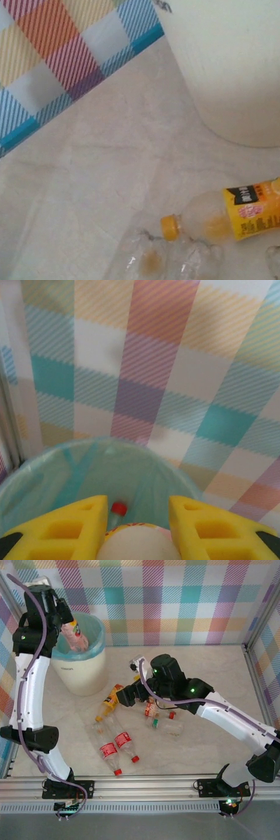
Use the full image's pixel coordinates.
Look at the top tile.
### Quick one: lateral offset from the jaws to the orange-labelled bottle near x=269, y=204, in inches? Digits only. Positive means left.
-5.0

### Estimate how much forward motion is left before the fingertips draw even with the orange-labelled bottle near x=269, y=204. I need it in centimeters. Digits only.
23.0

